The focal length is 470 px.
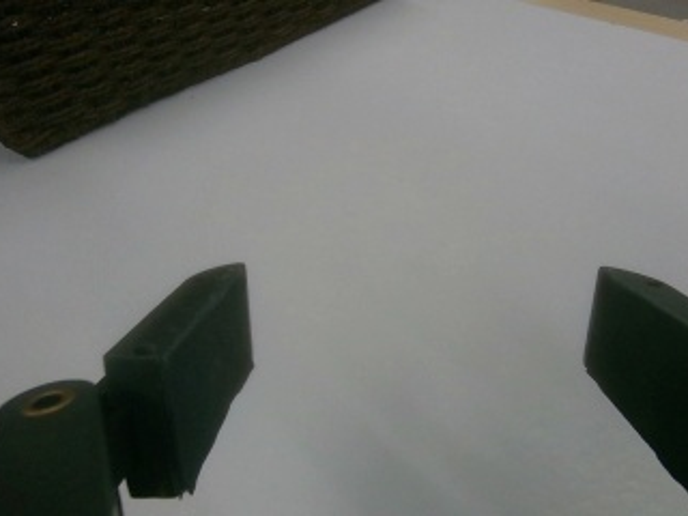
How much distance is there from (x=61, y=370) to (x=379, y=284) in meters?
0.143

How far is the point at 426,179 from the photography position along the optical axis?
26.8cm

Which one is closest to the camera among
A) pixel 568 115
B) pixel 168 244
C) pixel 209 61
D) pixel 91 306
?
pixel 91 306

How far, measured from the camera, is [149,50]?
1.098 ft

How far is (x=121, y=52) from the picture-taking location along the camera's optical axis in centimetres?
32.3

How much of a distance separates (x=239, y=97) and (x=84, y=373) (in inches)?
8.92

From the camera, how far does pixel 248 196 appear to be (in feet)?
0.900

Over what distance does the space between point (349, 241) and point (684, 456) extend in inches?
7.18

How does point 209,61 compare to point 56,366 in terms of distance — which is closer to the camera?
point 56,366

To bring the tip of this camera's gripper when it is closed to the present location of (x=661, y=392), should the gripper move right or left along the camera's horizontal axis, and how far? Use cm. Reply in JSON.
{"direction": "right", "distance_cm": 3.7}

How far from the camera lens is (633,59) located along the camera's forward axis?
13.34 inches

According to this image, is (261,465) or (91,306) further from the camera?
(91,306)

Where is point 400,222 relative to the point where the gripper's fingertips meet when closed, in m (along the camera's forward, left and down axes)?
(0.135, -0.014, -0.025)

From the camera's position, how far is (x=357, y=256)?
23.3 cm

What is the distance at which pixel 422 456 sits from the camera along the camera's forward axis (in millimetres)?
165

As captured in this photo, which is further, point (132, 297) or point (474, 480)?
point (132, 297)

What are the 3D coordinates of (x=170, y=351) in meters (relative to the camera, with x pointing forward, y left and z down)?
(0.069, 0.025, 0.013)

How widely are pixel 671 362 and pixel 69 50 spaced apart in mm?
355

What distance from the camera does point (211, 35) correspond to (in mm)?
360

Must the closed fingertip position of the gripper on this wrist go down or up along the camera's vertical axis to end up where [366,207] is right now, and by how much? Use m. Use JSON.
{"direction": "up", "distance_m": 0.034}

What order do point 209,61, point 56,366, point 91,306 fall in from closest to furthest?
point 56,366
point 91,306
point 209,61

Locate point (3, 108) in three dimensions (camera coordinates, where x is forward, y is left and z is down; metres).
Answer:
(0.296, 0.206, -0.091)

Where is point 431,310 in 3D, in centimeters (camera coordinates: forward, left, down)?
(20.7, -3.9, 2.4)

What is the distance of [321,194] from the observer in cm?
26.9

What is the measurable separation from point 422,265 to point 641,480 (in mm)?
121

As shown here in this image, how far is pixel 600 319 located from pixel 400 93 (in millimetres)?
278

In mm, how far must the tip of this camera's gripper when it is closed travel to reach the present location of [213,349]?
50
